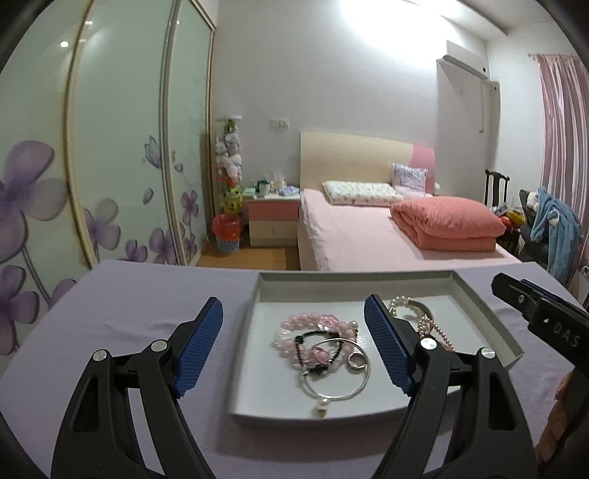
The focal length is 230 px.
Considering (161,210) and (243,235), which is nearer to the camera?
(161,210)

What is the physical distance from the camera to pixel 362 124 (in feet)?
6.316

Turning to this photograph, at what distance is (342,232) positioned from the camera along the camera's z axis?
50.70 inches

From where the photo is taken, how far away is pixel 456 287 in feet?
0.976

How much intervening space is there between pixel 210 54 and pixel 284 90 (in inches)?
33.28

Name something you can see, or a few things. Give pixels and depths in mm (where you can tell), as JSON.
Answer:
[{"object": "nightstand", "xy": [272, 221], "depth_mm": 1931}, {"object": "pink bed", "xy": [368, 235], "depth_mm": 1247}, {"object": "folded coral quilt", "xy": [445, 223], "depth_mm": 1022}, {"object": "shallow white tray", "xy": [265, 295], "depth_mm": 309}, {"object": "pink bead bracelet", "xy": [313, 322]}, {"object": "small ring", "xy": [356, 360]}]

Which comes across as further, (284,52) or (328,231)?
(284,52)

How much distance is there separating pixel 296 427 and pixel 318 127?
2174 millimetres

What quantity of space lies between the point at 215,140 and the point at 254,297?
1975 mm

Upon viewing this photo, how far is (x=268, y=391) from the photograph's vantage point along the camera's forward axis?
179 millimetres

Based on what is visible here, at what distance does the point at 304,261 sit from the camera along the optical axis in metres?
1.393

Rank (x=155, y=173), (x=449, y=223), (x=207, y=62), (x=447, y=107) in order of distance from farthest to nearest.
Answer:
(x=447, y=107)
(x=207, y=62)
(x=155, y=173)
(x=449, y=223)

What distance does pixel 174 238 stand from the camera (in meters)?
1.407

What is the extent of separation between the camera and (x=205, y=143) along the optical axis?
1.840 meters

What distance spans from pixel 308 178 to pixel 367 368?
6.507 feet

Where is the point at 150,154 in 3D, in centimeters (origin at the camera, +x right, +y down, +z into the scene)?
(-81.4, -48.1, 103.2)

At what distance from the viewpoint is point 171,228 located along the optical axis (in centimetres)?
137.1

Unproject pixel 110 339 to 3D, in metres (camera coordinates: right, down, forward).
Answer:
(-0.239, 0.130, 0.200)
